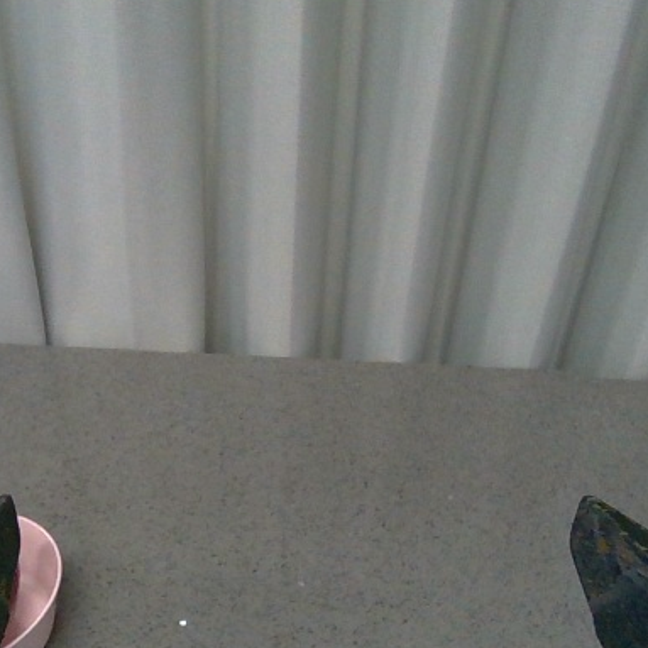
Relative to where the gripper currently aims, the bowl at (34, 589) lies 13.3 cm to the left and 27.4 cm down.
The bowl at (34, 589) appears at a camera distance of 43.2 cm.
